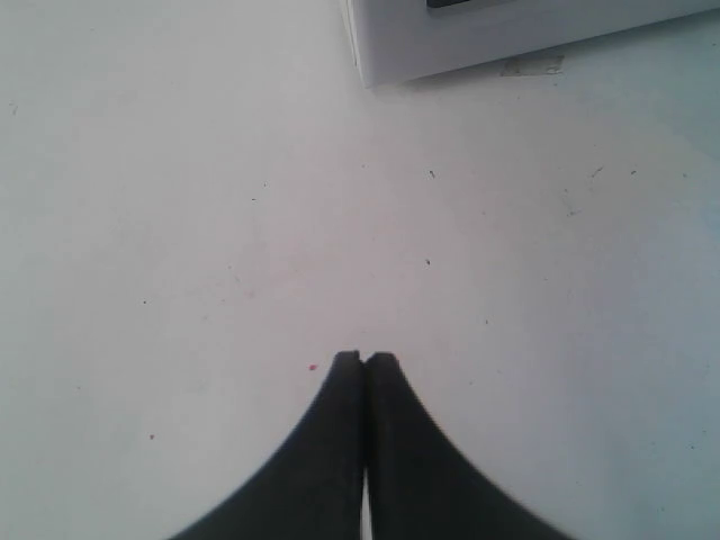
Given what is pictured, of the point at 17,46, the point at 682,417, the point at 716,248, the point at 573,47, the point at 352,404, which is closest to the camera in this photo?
the point at 352,404

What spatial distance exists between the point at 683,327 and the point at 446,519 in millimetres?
356

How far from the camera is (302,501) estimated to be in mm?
66

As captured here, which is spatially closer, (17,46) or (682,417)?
(682,417)

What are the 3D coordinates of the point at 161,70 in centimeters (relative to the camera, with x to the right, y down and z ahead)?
(-18.2, -16.2, 51.7)

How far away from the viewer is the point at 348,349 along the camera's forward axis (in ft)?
1.219

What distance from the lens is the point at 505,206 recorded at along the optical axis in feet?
1.353

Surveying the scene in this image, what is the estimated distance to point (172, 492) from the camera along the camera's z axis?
1.114ft

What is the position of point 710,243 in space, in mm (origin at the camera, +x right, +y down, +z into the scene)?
(241, -1, 383)

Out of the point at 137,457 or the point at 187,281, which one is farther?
the point at 187,281

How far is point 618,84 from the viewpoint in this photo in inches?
18.04

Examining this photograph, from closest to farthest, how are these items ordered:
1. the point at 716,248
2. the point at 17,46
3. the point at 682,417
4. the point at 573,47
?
the point at 682,417, the point at 716,248, the point at 573,47, the point at 17,46

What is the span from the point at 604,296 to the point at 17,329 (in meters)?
0.413

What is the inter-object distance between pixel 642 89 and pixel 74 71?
1.657 feet

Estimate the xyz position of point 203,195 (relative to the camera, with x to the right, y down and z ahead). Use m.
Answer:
(-0.124, -0.040, 0.445)

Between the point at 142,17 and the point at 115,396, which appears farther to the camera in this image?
the point at 142,17

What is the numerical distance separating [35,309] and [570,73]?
46.1 centimetres

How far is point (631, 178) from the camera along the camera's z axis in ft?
1.359

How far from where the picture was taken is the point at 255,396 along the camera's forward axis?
36.3 centimetres

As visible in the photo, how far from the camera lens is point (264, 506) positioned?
0.212 ft

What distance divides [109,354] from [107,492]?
0.089 meters

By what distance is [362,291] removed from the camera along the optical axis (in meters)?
0.390

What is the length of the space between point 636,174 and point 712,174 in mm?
53
